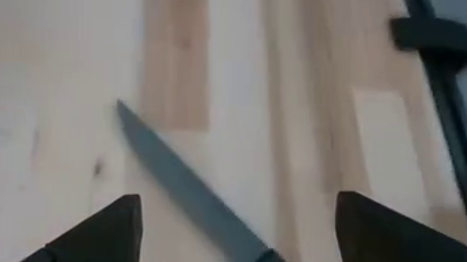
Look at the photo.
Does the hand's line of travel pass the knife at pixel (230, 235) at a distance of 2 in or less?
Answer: No
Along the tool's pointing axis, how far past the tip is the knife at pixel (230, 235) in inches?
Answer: Approx. 3.6 in
